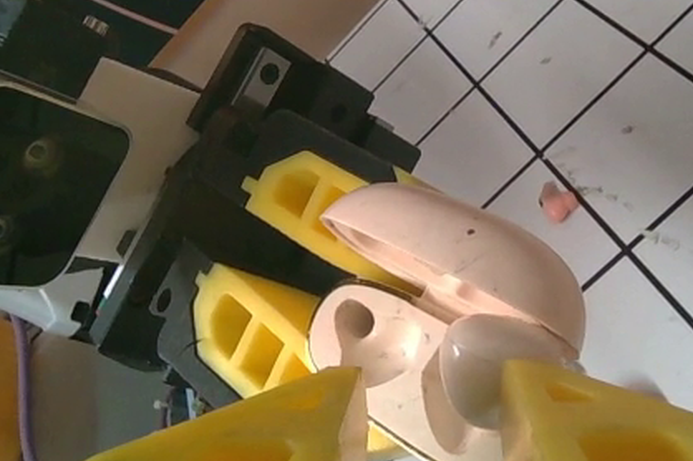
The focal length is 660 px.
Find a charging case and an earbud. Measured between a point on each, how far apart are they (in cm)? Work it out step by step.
Charging case: pixel (478, 271), depth ~ 10.0 cm
Earbud: pixel (481, 342), depth ~ 9.0 cm
Gap in the image plane ~ 0.8 cm
Depth gap = 10.0 - 9.0 = 1.0 cm
Distance = sqrt(gap in the image plane**2 + depth gap**2) = sqrt(0.8**2 + 1.0**2) = 1.3 cm
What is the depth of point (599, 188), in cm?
40.6
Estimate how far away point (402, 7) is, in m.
0.650
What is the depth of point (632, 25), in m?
0.451
